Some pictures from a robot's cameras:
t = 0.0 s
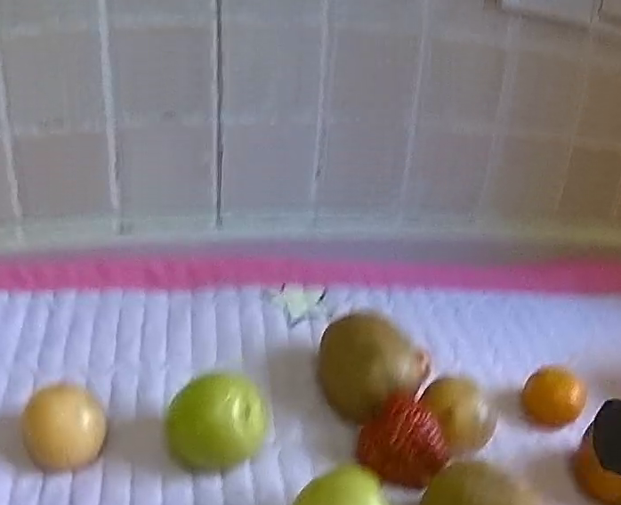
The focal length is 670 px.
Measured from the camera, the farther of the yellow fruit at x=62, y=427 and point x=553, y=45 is point x=553, y=45.
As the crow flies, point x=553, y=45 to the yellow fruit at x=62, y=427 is 45.2 centimetres.
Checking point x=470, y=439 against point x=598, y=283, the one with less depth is point x=470, y=439.
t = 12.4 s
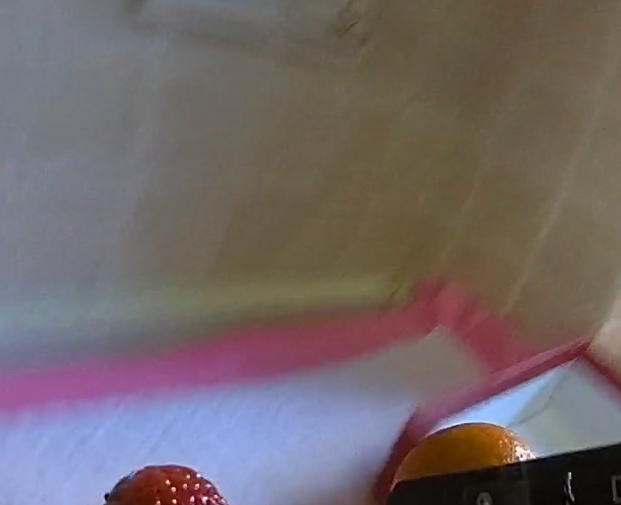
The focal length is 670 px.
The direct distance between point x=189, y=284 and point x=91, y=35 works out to 19.3 centimetres.
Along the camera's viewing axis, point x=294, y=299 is 52.1 centimetres out.
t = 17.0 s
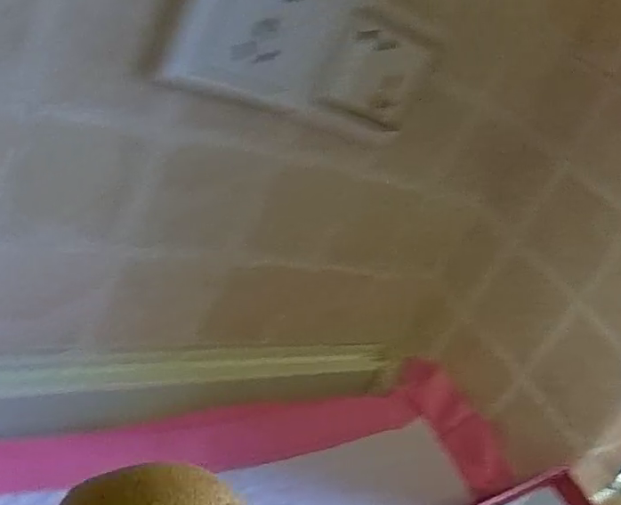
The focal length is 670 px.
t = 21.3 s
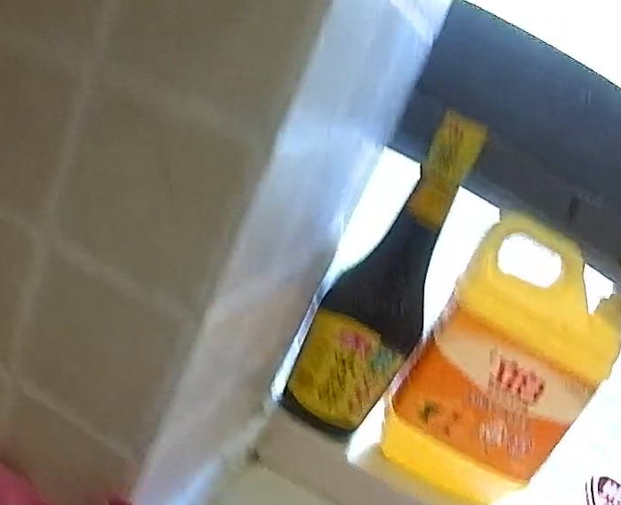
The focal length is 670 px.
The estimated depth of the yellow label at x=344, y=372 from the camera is 49.7 centimetres.
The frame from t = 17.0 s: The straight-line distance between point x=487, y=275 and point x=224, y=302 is 22.1 centimetres.
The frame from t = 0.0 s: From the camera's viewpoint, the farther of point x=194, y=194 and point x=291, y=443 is point x=194, y=194.
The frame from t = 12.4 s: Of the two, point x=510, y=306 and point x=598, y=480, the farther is point x=510, y=306.
